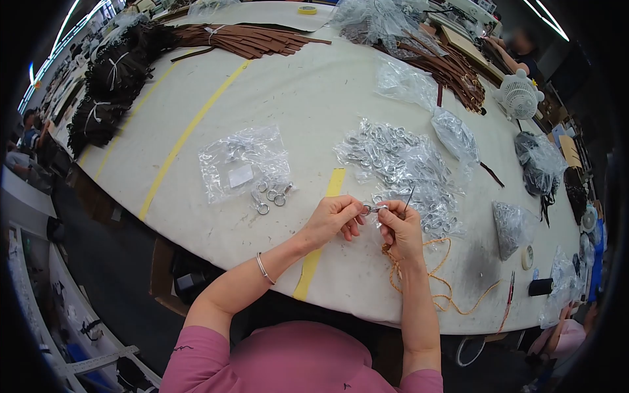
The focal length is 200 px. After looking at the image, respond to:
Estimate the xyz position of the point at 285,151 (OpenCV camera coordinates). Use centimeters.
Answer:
(-5.5, -8.6, 37.6)

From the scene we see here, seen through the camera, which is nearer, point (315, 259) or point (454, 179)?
point (315, 259)

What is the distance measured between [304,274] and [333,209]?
5.13 inches

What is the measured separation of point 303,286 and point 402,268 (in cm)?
17.2

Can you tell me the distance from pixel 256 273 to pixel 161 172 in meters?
0.324

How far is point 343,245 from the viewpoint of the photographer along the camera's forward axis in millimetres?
354

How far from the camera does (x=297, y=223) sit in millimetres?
361

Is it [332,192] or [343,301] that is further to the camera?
[332,192]

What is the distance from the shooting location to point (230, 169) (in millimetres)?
386

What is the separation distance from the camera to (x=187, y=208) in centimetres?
34.4

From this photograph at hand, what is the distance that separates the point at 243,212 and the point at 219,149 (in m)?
0.141

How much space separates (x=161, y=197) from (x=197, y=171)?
10.3 centimetres

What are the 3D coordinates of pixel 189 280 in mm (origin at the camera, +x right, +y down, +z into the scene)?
(-452, 303, 579)

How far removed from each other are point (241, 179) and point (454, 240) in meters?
0.481

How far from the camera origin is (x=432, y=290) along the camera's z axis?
33.0 centimetres

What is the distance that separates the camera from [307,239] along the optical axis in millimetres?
289

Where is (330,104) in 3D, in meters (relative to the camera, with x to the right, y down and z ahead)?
(0.039, -0.223, 0.453)

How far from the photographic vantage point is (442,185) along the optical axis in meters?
0.401

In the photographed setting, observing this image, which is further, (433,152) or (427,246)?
(433,152)

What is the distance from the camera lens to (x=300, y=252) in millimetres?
291

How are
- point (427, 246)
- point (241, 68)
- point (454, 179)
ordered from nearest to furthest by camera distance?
1. point (427, 246)
2. point (454, 179)
3. point (241, 68)

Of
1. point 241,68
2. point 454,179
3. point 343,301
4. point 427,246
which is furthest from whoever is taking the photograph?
point 241,68

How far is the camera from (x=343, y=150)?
407 millimetres
